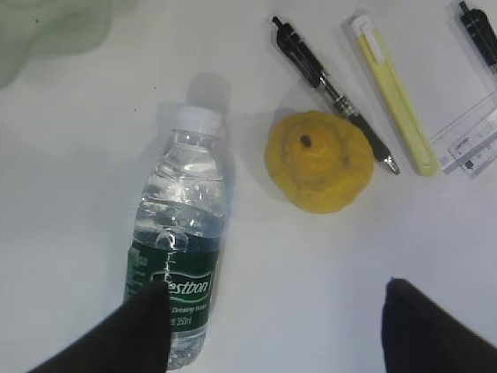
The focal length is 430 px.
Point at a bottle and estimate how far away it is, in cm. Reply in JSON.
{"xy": [178, 246], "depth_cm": 27.8}
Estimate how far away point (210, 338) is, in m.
0.342
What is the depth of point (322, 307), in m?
0.340
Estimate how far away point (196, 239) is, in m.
0.282
